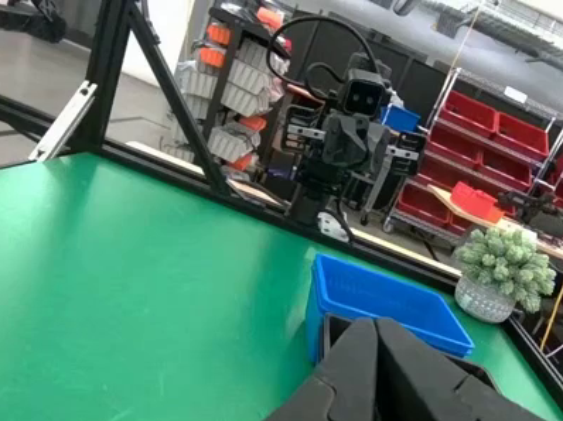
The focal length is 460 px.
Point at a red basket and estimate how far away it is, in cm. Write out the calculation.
Position in the image: (521, 136)
Edge pixels: (498, 127), (548, 148)
Size in the image = sqrt((548 - 498)^2 + (148 - 127)^2) = 54 px
Actual size ≈ 50.9 cm
Distance from the camera = focal length * actual size / size in the image = 460 * 50.9 / 54 = 433.6 cm
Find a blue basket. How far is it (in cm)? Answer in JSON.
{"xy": [355, 291], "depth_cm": 49.2}
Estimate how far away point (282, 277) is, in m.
0.565
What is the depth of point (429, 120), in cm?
431.1
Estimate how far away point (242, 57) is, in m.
2.608
